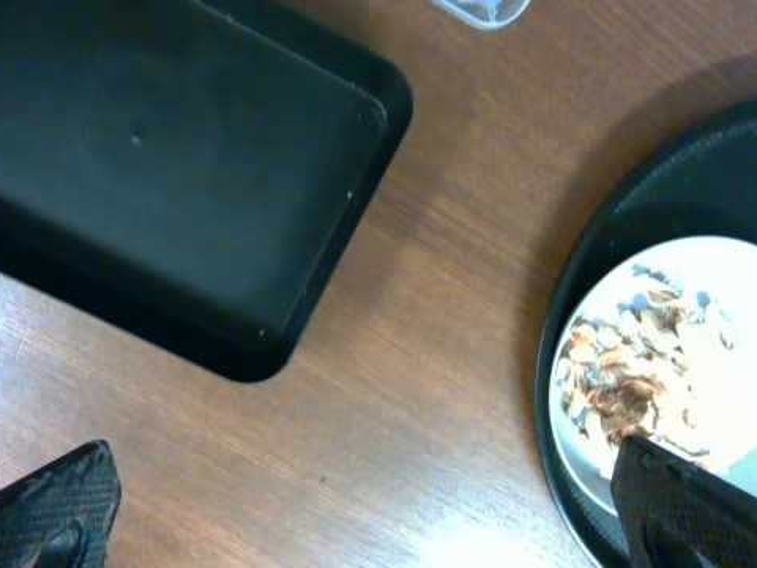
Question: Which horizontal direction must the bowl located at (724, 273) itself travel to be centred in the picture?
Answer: left

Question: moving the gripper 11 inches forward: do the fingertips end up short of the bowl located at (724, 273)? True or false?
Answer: false

